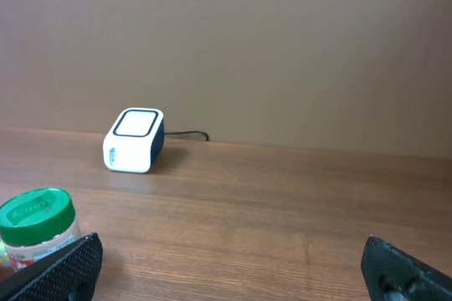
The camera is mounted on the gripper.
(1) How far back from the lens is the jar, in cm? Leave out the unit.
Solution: 25.1
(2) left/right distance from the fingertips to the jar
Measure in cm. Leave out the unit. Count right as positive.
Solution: -18.4
